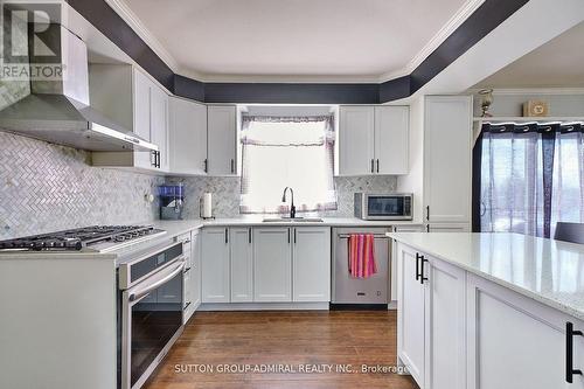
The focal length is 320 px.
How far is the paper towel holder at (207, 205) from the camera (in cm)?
368.0
